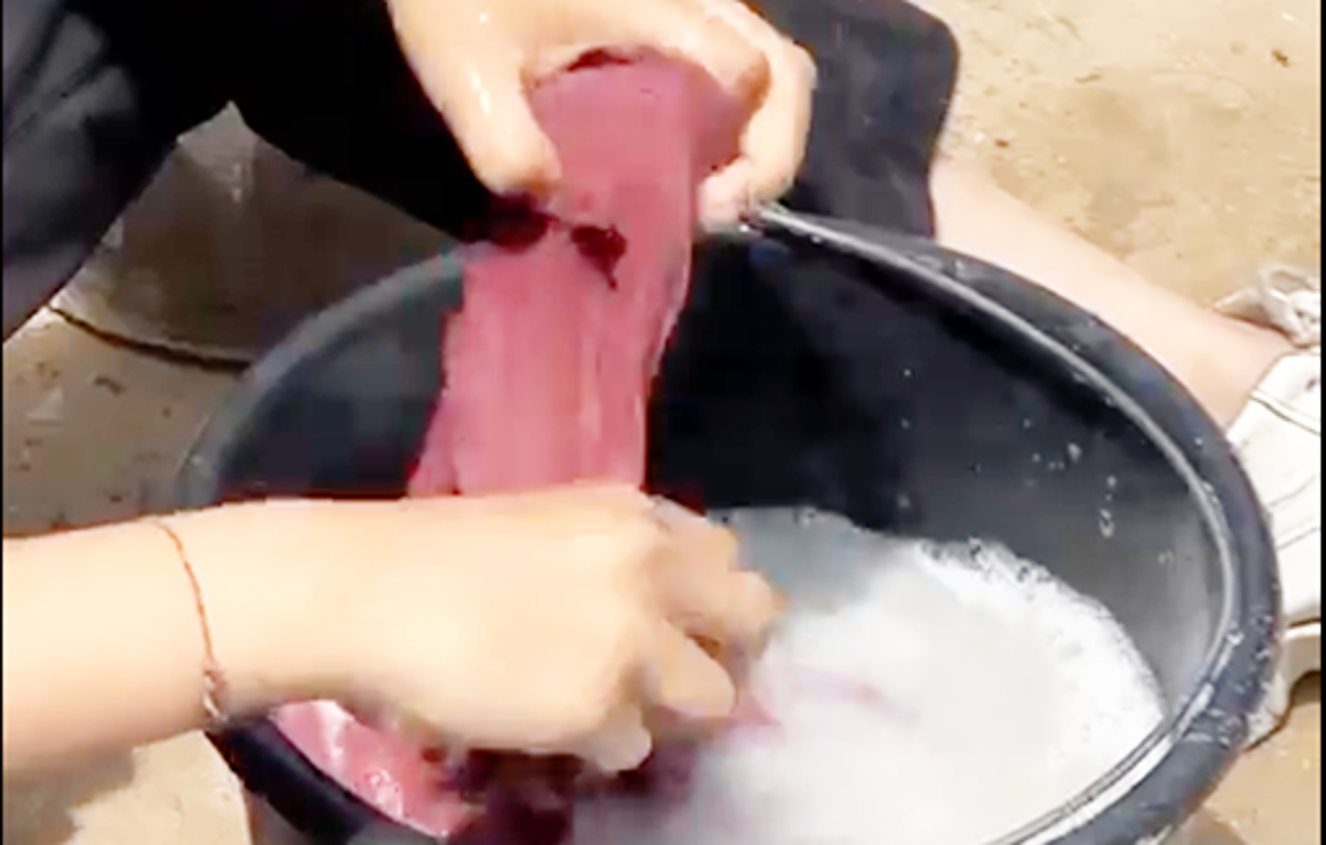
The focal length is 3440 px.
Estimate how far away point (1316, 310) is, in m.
1.38
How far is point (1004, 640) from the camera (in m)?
1.21
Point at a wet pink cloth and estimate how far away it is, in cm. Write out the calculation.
Location: (549, 362)
Edge pixels: (386, 807), (659, 58)
Size in pixels = √((659 − 386)² + (807 − 58)²) = 797 px
Physical size ≈ 24.0 cm
Distance from the camera = focal length × physical size / size in pixels = 3440 × 24.0 / 797 = 103.6 cm
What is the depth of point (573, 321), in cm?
103.0
